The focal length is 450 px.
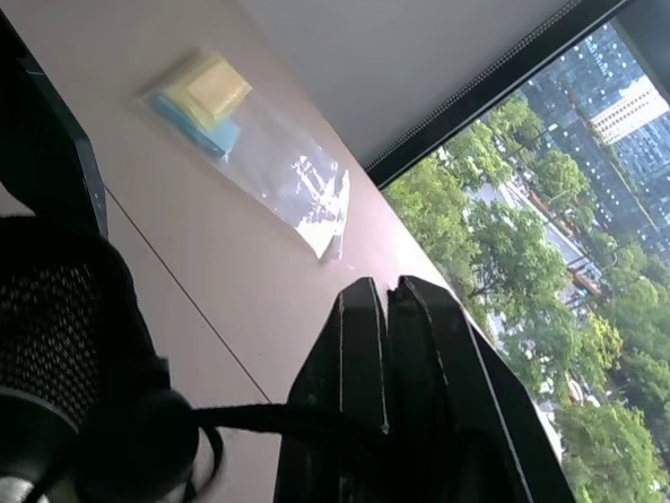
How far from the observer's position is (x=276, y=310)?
394 mm

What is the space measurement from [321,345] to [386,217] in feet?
2.13

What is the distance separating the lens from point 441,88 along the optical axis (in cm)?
81.2

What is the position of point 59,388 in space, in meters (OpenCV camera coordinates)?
(-0.086, 0.043, 0.138)

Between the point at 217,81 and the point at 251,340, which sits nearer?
the point at 251,340

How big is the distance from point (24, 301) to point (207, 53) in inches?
18.54

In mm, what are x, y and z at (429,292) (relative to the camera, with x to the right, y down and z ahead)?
(18, 8, 83)

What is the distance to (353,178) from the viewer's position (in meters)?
0.70

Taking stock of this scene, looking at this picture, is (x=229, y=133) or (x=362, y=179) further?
(x=362, y=179)

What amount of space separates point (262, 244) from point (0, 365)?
0.30 m

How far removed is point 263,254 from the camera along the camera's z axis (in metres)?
0.42

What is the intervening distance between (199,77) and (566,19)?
2.228ft

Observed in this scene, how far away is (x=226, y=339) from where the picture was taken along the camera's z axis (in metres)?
0.33

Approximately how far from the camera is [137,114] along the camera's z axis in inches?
15.26

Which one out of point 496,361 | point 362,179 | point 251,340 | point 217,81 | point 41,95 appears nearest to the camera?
point 496,361

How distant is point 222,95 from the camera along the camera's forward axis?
487 millimetres

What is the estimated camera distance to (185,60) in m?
0.48

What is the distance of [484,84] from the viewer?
0.84 m

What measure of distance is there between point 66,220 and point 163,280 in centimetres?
20.2

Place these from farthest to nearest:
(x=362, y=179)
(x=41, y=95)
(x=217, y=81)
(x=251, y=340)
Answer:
(x=362, y=179), (x=217, y=81), (x=251, y=340), (x=41, y=95)

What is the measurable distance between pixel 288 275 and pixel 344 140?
0.49 m

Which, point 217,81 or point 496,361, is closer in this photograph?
point 496,361

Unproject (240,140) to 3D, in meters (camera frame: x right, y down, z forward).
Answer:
(-0.100, -0.117, 0.472)
